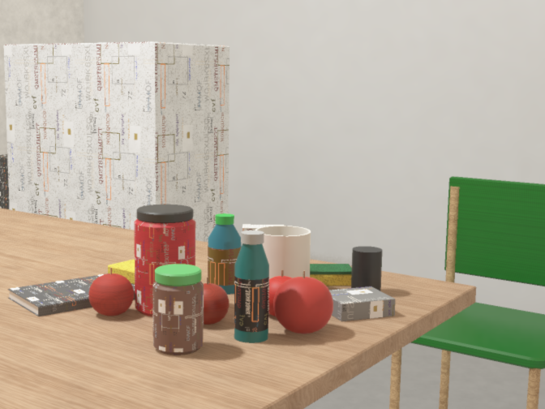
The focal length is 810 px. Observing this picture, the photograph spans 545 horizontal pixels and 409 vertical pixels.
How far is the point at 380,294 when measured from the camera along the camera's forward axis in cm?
121.5

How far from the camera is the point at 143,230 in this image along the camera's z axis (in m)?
1.147

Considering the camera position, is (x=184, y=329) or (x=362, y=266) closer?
(x=184, y=329)

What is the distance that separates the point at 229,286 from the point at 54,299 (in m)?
0.274

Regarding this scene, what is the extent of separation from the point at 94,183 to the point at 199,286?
183.8 centimetres

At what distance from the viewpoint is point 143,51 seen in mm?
2570

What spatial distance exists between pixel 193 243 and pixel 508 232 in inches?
60.80

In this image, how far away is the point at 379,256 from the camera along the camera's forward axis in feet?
4.254

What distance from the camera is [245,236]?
3.453 ft

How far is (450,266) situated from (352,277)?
1.345 m

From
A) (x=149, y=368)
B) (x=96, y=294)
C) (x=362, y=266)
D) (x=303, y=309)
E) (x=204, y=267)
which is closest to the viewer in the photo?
(x=149, y=368)

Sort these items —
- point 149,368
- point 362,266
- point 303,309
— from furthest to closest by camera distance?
point 362,266 → point 303,309 → point 149,368

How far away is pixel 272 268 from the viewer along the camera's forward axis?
126.0 centimetres

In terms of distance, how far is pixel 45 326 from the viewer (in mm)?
1112

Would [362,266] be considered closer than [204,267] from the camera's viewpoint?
Yes

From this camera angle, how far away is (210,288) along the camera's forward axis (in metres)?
1.124

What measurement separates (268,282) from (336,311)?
0.156 metres

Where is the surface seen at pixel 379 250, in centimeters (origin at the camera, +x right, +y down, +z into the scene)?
(17.1, 7.3, 130.4)

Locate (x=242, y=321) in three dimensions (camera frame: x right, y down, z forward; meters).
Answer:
(-0.040, 0.153, 1.063)

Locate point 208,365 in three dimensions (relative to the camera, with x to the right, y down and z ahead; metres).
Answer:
(-0.078, 0.194, 0.979)

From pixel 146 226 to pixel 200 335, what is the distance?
0.202 metres

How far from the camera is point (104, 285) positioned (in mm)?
1142
